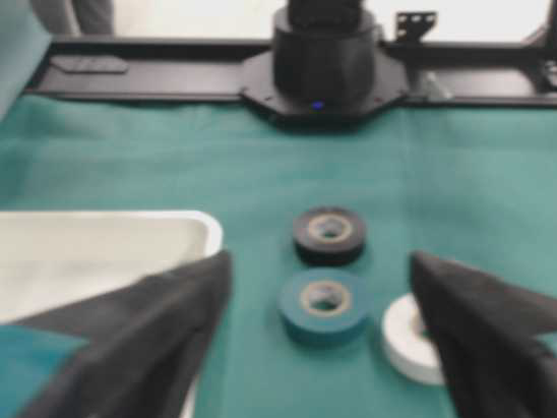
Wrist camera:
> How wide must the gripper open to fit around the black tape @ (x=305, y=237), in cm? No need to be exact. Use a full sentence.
The black tape @ (x=305, y=237) is approximately 6cm in width.
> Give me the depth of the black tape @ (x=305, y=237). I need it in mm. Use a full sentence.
Along the camera's viewing axis, the black tape @ (x=305, y=237) is 571mm out.
